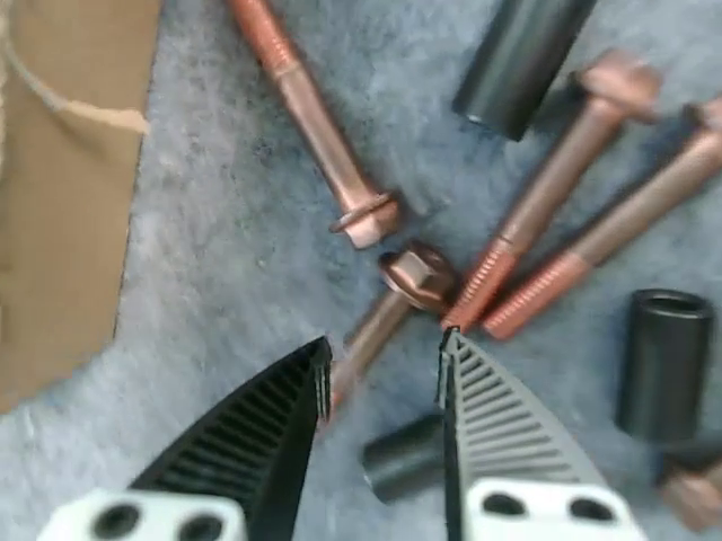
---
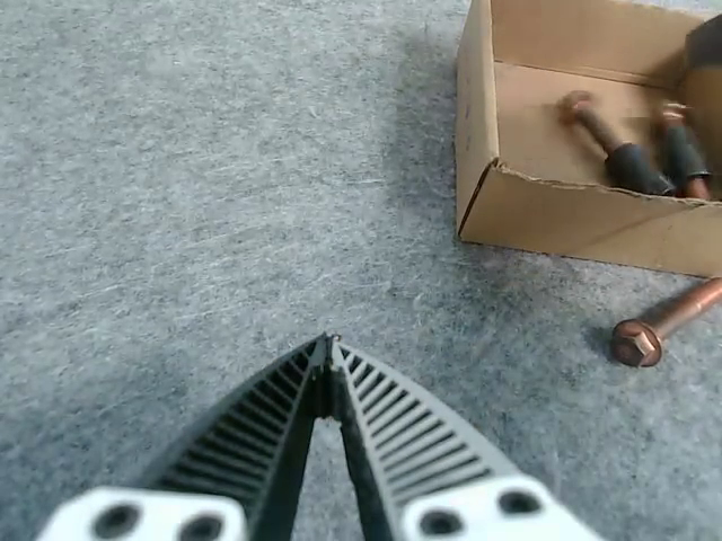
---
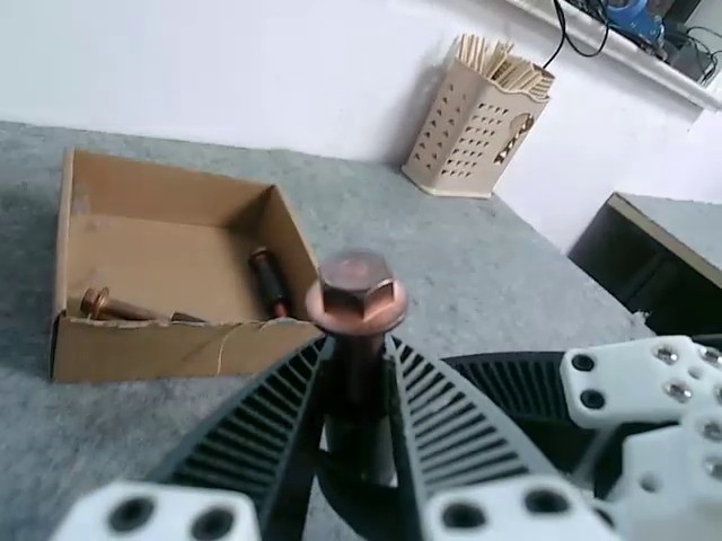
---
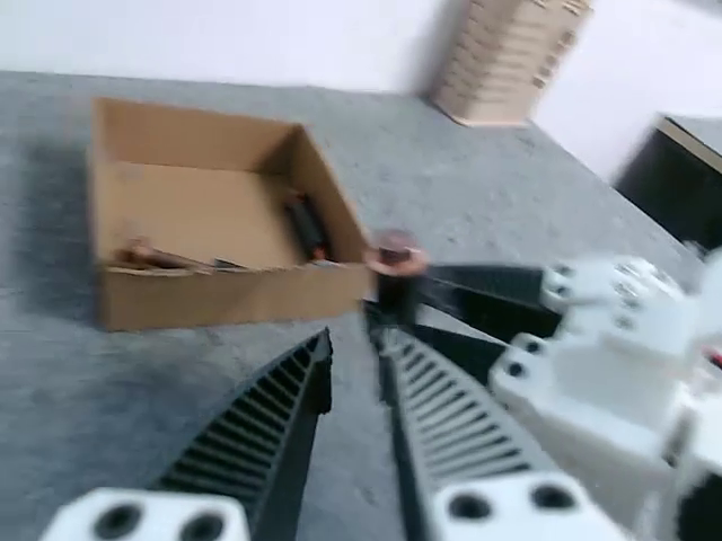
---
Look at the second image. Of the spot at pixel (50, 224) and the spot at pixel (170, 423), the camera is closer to the spot at pixel (170, 423).
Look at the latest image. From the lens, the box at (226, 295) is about 10.9 inches away.
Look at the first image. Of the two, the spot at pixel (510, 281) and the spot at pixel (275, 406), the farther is the spot at pixel (510, 281).
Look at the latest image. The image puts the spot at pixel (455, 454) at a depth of 3.3 inches.
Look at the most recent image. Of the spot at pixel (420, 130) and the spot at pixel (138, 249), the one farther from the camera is the spot at pixel (420, 130).
